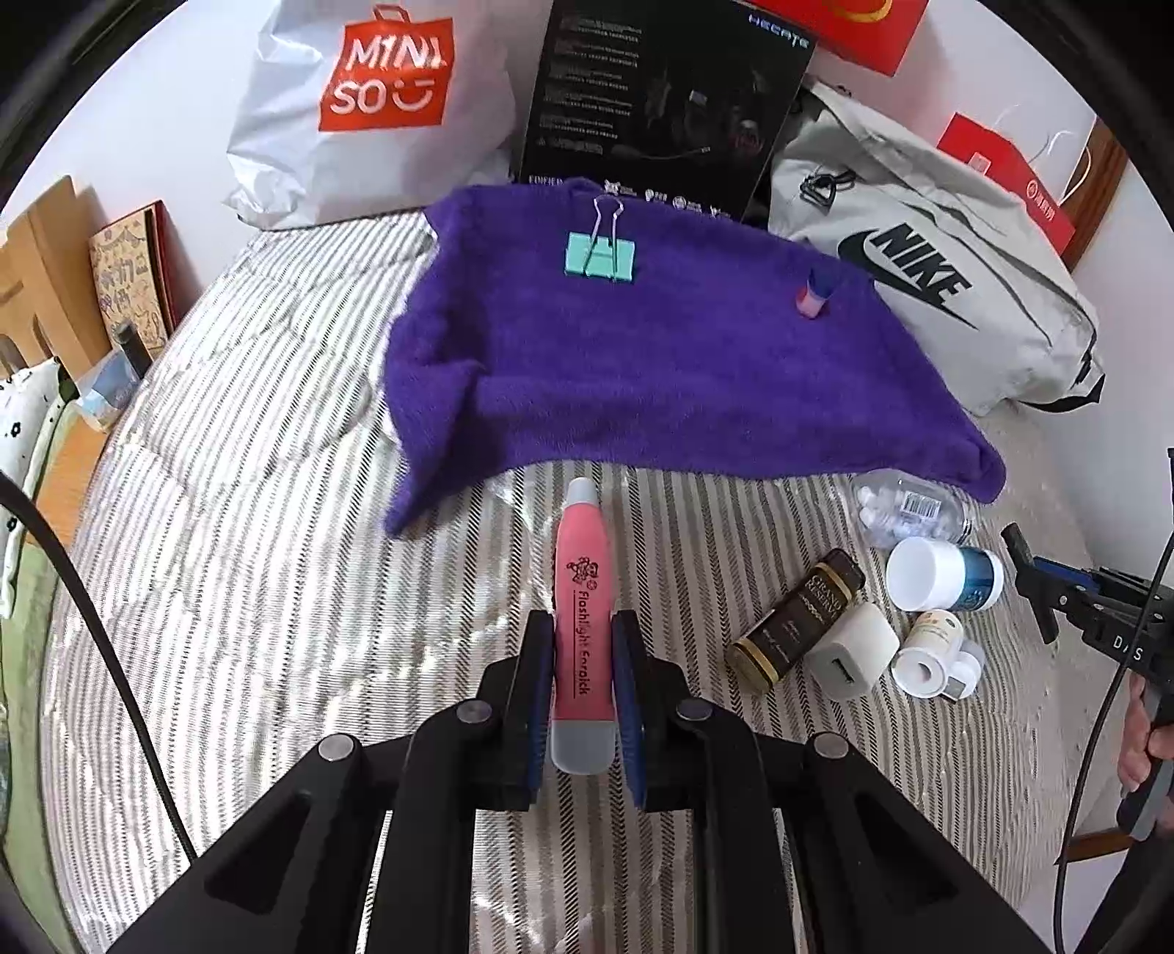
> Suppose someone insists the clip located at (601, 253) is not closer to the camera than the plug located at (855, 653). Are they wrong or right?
right
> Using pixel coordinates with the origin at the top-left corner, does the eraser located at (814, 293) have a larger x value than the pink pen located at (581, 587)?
yes
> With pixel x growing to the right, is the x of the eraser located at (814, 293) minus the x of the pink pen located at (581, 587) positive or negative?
positive
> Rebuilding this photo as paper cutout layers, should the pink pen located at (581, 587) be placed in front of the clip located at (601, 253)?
yes
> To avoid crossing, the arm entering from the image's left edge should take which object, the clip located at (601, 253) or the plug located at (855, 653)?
the clip
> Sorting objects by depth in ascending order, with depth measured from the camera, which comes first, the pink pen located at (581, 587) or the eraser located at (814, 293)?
the pink pen
